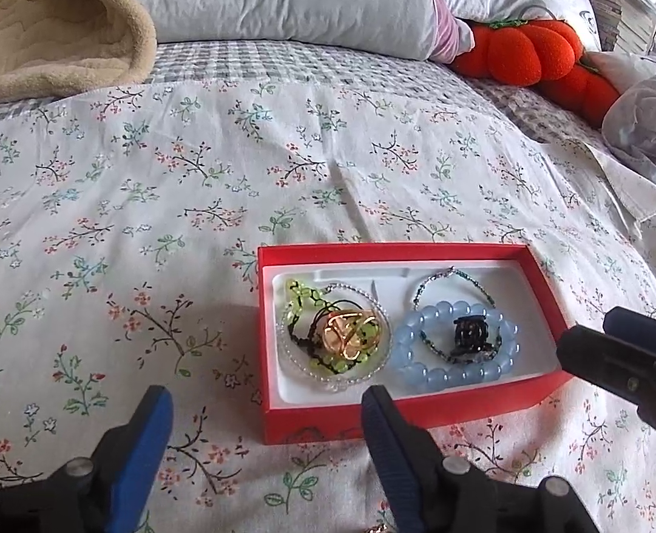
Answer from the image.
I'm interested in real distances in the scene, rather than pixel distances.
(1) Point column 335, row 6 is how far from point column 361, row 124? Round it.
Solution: About 0.32 meters
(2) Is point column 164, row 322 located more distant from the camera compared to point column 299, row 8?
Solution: No
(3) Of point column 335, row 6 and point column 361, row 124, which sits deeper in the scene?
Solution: Point column 335, row 6
